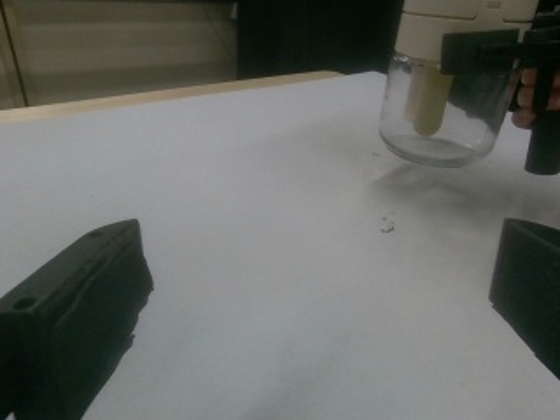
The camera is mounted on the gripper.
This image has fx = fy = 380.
Input: Can you tell me whether point (x=268, y=284) or the jar at (x=438, y=132) is closer to the camera?
a: the jar at (x=438, y=132) b: point (x=268, y=284)
Output: b
Input: How far away from the viewer does point (x=63, y=198) sit?
a: 0.391 metres b: 0.163 metres c: 0.105 metres d: 0.252 metres
Output: d
Input: How far away from the viewer does point (x=196, y=280) sit?
a: 0.036 metres b: 0.205 metres c: 0.115 metres d: 0.064 metres
Output: b
Input: Which is the more distant of point (x=382, y=258) and point (x=172, y=177)?
a: point (x=382, y=258) b: point (x=172, y=177)
Output: b
